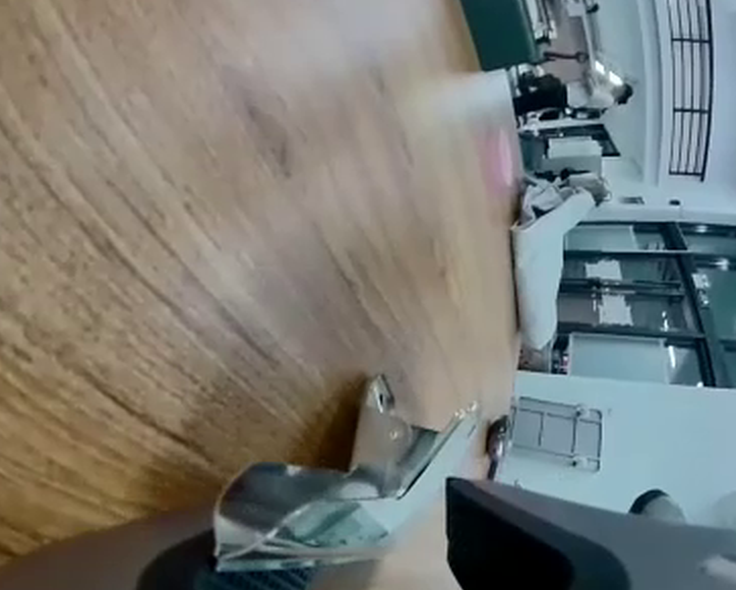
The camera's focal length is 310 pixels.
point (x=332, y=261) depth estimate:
0.124 m
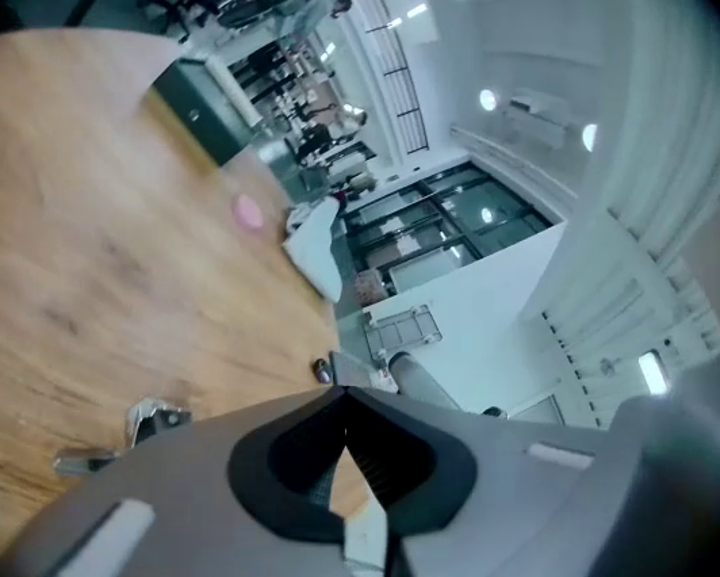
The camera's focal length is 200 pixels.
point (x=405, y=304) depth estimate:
3.380 m
